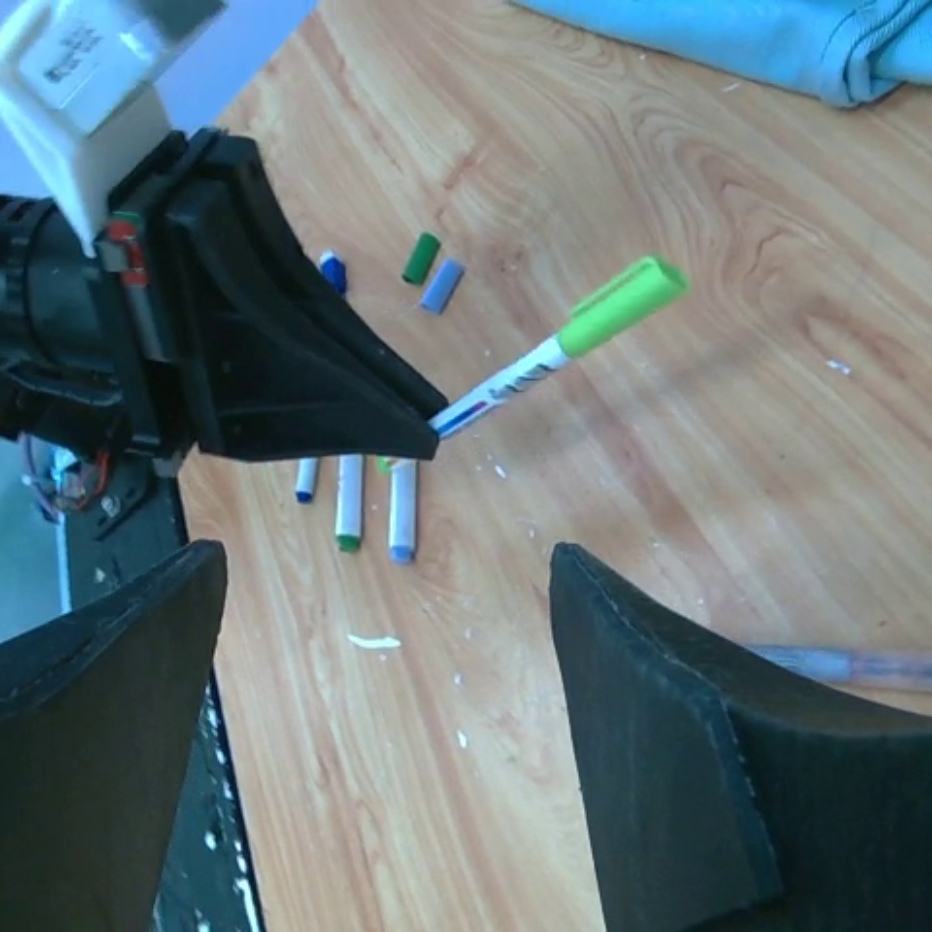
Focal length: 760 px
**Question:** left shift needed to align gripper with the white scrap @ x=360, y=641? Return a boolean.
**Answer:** true

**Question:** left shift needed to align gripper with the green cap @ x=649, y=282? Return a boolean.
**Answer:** false

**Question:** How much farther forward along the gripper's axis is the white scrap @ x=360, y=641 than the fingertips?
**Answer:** 9.8 cm along the approach axis.

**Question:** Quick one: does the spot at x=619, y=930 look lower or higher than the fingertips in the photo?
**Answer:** The spot at x=619, y=930 is lower in the photo.

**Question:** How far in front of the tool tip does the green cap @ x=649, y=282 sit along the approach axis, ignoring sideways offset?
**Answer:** 9.3 cm in the pointing direction.

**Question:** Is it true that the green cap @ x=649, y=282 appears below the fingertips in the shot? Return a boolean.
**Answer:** False.

